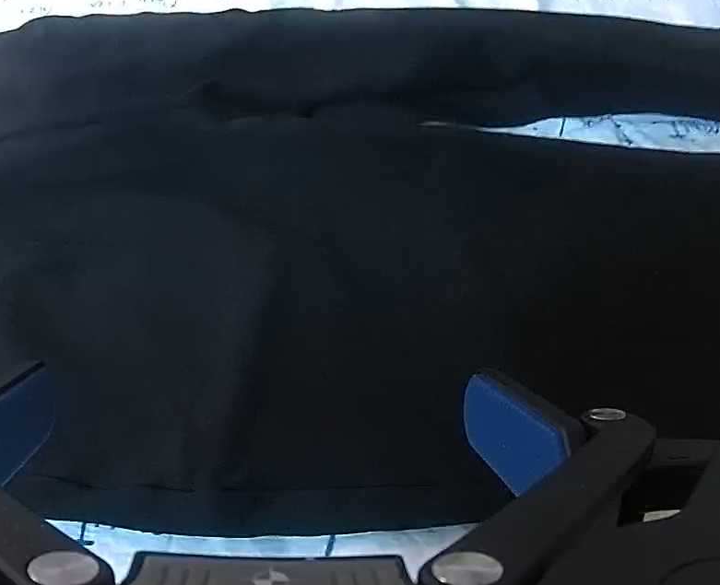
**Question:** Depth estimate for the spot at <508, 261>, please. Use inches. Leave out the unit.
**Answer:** 9.7

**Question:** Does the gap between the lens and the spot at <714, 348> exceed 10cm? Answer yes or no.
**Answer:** yes

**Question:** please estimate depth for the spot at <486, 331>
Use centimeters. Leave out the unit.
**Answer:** 22.7

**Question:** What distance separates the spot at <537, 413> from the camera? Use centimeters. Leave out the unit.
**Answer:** 11.4

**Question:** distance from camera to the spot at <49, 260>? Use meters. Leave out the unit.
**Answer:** 0.253

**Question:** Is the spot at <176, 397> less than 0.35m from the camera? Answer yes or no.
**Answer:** yes

